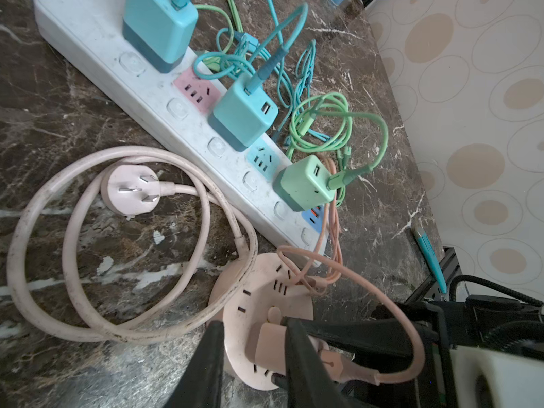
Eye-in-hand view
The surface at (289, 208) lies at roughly 24 cm from the camera.
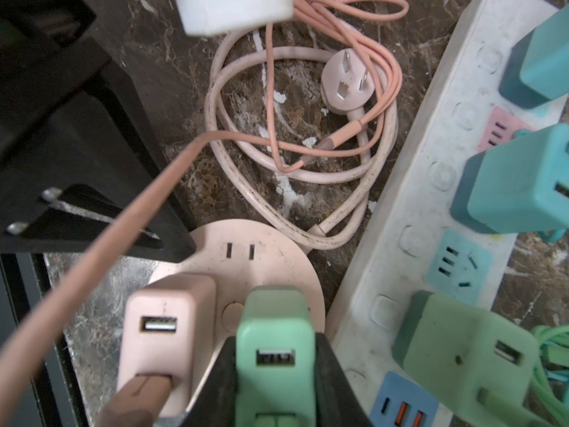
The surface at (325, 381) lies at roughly 7 cm from the camera.
